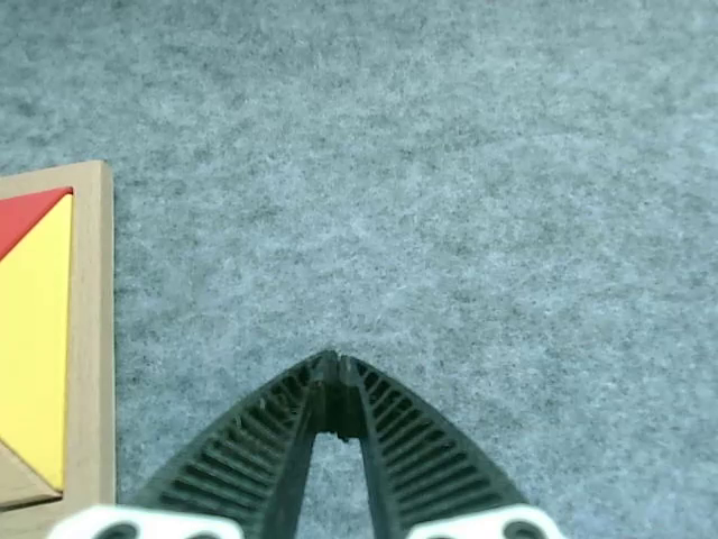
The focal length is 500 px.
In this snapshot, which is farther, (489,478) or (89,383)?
(89,383)

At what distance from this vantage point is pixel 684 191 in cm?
17.0

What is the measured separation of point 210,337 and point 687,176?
0.17 metres

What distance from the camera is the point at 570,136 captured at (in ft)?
0.59

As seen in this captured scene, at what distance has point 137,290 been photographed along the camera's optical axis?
0.17 m

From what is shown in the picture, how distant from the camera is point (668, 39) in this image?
195mm

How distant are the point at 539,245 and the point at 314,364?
0.09 m

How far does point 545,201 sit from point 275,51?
0.395 feet

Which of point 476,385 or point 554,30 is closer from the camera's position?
point 476,385

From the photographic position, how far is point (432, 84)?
0.19 meters

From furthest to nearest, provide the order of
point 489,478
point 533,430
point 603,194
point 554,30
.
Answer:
1. point 554,30
2. point 603,194
3. point 533,430
4. point 489,478

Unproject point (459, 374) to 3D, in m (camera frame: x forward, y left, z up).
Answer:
(0.152, -0.026, -0.031)

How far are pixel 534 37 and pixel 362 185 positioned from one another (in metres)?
0.09

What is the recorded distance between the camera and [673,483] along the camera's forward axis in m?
0.14

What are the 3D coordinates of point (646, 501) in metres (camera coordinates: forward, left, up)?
(0.138, -0.075, -0.063)

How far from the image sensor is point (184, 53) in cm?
20.4

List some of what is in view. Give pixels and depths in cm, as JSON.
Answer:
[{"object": "tray", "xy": [90, 336], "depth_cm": 15.5}]

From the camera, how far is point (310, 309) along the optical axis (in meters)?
0.16
